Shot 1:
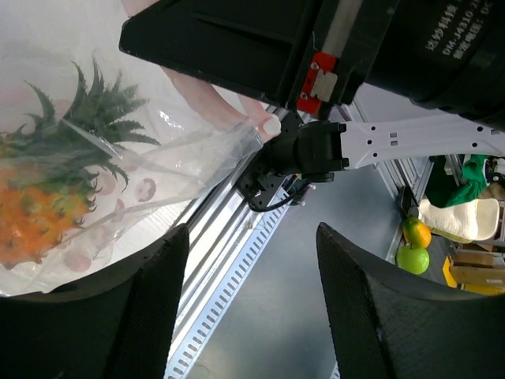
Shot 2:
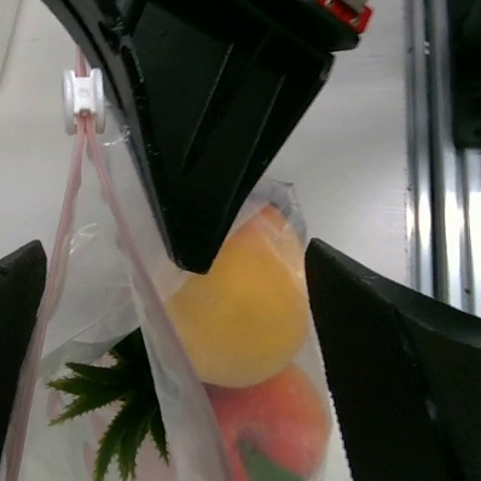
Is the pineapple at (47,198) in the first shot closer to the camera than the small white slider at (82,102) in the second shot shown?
No

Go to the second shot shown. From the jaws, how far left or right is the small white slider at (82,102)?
Left: 0.025 meters

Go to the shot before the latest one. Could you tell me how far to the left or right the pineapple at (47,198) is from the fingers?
Left: 0.213 meters

